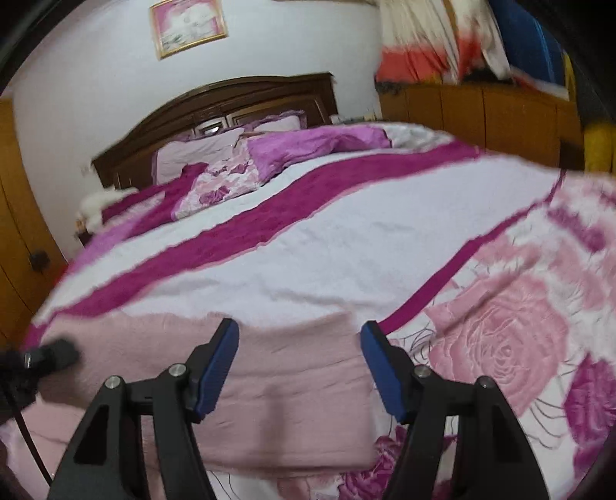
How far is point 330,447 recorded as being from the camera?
121 mm

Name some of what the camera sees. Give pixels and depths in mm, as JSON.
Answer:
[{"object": "dark wooden headboard", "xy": [230, 92], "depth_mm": 1354}]

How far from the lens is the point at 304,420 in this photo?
0.468 ft

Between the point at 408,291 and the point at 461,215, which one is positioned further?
the point at 461,215

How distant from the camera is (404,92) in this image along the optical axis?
1.372 m

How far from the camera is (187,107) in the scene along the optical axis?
131.2 cm

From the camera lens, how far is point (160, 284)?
32.7 centimetres

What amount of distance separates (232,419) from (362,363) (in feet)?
0.374

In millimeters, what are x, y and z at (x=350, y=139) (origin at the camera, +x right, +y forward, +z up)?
(134, 538, 317)

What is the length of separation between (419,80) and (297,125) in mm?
1063

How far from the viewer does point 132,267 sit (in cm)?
45.8

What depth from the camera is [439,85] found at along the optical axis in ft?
3.400

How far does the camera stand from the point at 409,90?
51.87 inches

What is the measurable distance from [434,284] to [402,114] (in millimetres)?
1984

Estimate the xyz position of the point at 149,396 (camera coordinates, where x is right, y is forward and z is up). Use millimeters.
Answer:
(-52, 61, -47)

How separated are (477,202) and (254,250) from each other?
318 mm

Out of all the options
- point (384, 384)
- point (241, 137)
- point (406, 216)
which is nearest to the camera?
point (384, 384)

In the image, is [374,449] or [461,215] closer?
[374,449]
